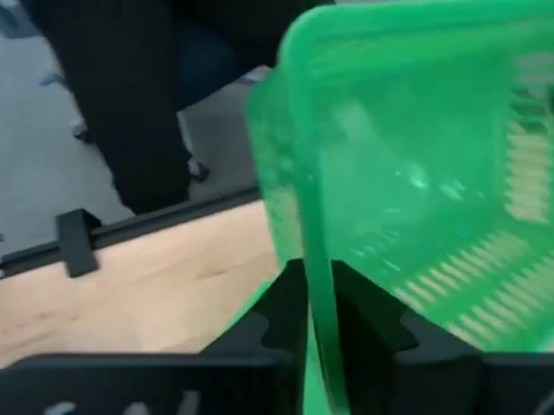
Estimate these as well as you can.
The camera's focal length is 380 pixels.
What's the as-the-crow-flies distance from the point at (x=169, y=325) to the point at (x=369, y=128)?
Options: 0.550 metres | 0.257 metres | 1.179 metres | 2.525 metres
0.257 metres

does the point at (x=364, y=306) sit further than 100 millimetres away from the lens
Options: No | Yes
No

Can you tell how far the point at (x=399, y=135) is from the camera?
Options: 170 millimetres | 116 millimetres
170 millimetres

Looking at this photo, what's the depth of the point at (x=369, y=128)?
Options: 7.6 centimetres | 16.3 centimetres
16.3 centimetres

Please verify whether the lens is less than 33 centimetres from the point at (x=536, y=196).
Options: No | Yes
Yes

